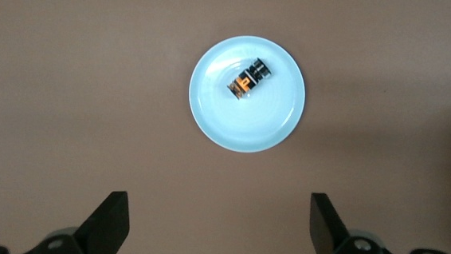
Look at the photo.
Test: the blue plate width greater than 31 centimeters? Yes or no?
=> no
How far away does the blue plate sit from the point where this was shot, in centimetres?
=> 51.2 centimeters
